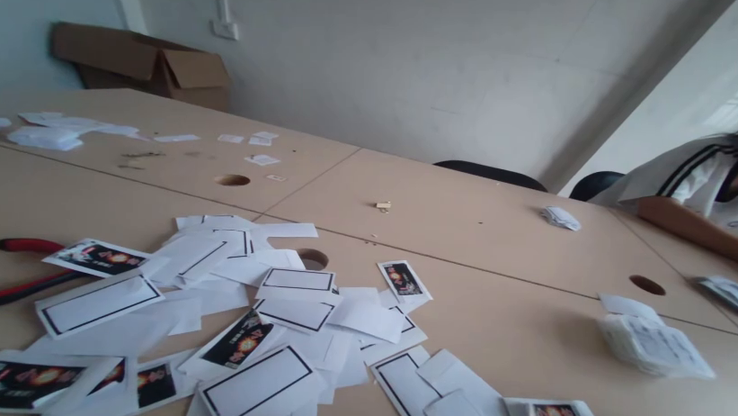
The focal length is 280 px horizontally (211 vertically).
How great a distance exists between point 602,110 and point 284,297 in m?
1.87

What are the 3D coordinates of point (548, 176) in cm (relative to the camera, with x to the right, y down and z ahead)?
(108.1, -24.3, 170.2)

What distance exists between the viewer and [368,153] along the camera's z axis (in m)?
0.79

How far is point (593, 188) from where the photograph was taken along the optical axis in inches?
44.05

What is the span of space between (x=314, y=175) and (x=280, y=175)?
2.54 inches

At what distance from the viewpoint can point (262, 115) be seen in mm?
1720

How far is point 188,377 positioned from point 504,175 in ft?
2.83

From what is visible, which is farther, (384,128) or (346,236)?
(384,128)

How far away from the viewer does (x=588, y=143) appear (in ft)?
5.07

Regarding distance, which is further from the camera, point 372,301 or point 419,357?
point 372,301

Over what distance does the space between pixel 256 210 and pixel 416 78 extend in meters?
1.52

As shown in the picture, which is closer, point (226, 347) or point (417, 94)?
point (226, 347)

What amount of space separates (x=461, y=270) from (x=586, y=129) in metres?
1.67

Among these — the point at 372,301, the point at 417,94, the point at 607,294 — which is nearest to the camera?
the point at 372,301

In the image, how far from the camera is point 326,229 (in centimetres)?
40.4

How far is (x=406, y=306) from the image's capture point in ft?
0.93

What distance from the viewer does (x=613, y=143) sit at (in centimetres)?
254.2

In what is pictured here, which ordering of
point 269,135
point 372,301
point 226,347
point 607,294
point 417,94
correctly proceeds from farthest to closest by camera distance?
1. point 417,94
2. point 269,135
3. point 607,294
4. point 372,301
5. point 226,347

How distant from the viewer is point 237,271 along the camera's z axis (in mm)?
287

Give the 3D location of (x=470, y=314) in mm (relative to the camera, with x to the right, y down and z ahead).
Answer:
(115, 161, 297)

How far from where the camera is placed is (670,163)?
795 millimetres

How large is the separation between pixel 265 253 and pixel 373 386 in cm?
20.5

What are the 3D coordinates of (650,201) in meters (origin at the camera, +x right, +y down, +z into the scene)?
(0.750, -0.024, 0.725)
